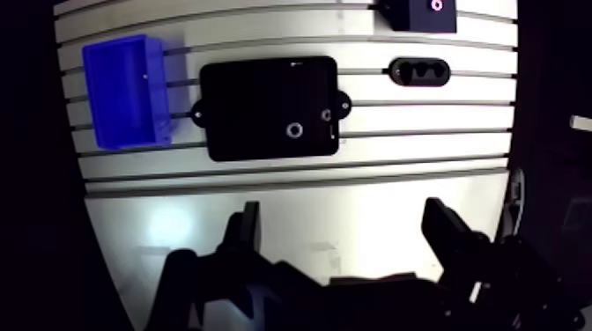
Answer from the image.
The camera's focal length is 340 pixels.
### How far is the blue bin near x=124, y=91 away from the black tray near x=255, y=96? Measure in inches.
It's about 8.4 inches.

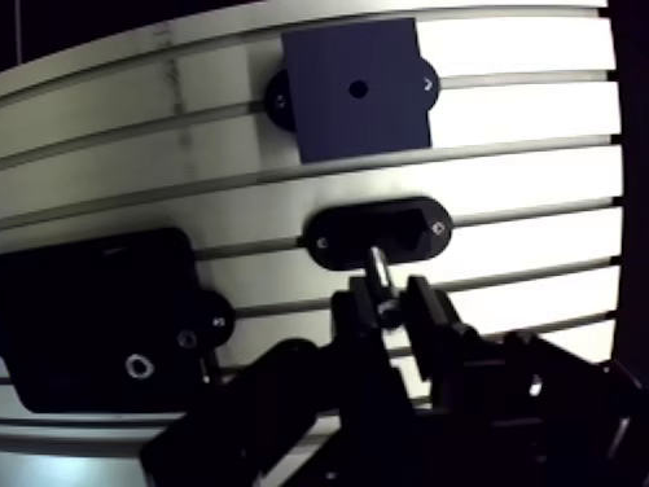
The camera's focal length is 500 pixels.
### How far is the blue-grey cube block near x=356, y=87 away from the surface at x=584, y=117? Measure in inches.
It's about 7.5 inches.

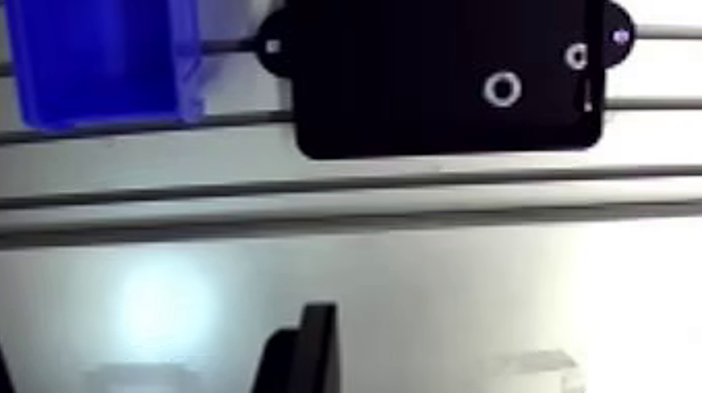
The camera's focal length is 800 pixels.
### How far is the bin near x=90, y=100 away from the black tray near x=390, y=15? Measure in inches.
It's about 7.6 inches.

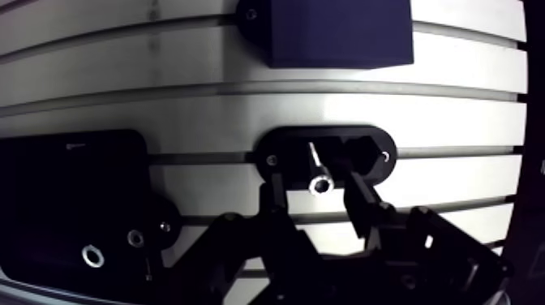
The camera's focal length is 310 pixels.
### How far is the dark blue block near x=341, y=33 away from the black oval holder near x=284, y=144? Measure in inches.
It's about 3.7 inches.

